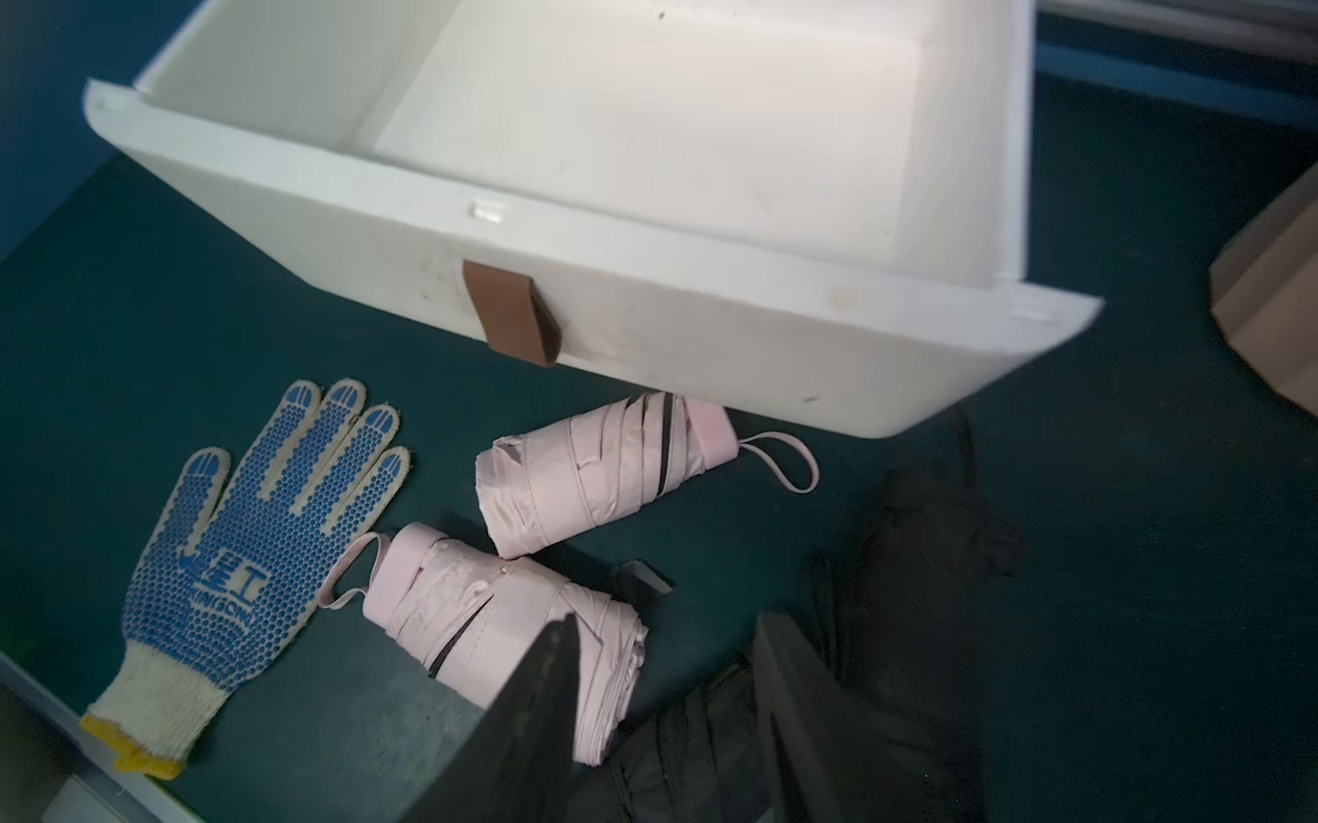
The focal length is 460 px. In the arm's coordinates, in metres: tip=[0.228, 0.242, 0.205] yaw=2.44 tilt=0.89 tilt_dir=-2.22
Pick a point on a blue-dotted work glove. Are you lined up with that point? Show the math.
Blue-dotted work glove: pixel (235, 561)
Spot straight below the gripper: (677, 634)
Gap right in the image ≈ -0.286 m
Gap up in the image ≈ 0.036 m
Image right, in the arm's axes = (cos(yaw), sin(yaw)) = (cos(2.44), sin(2.44)) = (-0.764, 0.645)
Image up, in the arm's axes = (-sin(yaw), cos(yaw)) = (-0.645, -0.764)
Move = gap right × image right + gap up × image up = -0.286 × (-0.764, 0.645) + 0.036 × (-0.645, -0.764) = (0.195, -0.212) m
New position = tip + move = (0.228, 0.242) + (0.195, -0.212) = (0.423, 0.030) m
Length of the move = √(0.195² + (-0.212)²) = 0.288 m
Lined up (within 0.02 m)? 0.288 ≥ 0.02, so no
